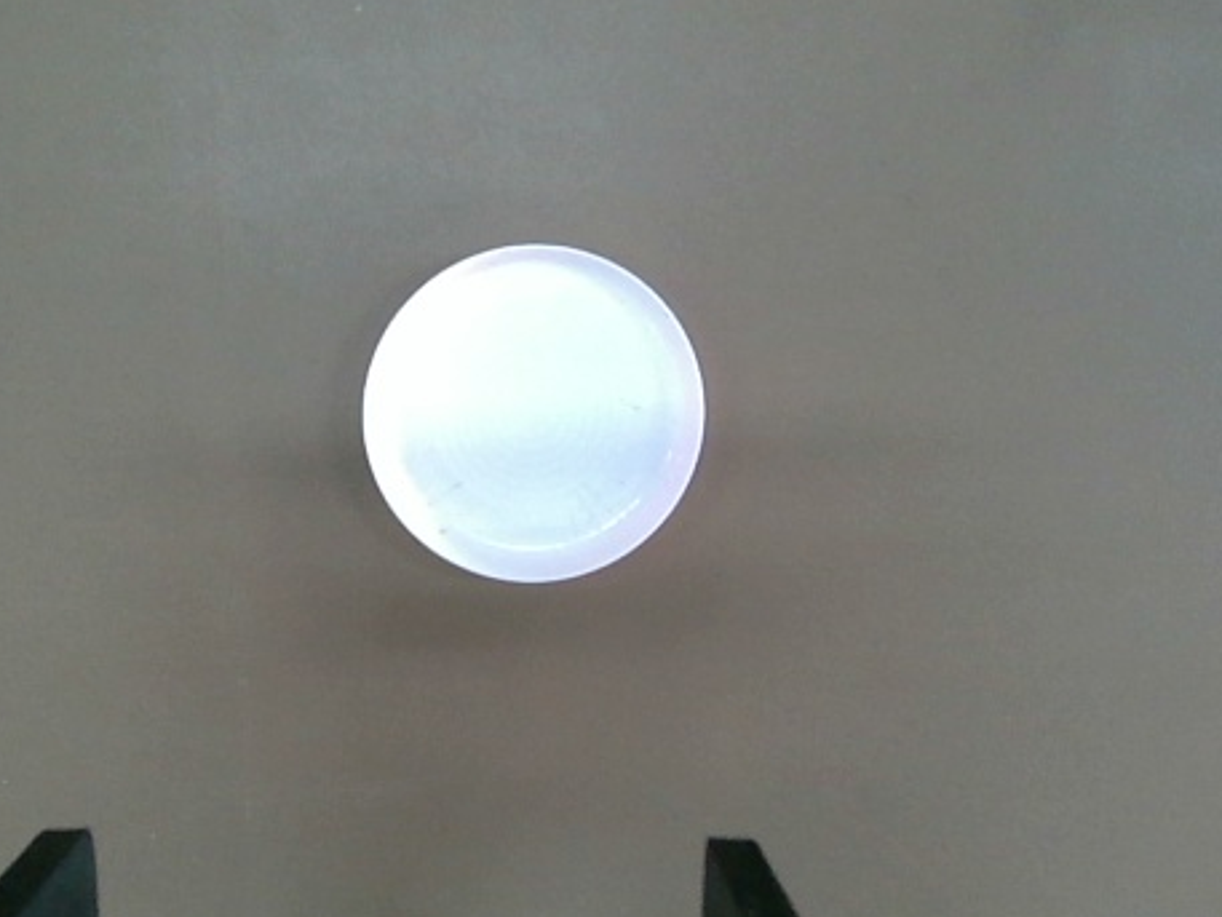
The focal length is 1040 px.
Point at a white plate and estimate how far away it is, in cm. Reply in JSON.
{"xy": [533, 394], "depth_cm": 57.0}
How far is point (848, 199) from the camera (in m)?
0.551
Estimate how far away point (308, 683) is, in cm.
61.0
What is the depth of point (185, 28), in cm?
53.3
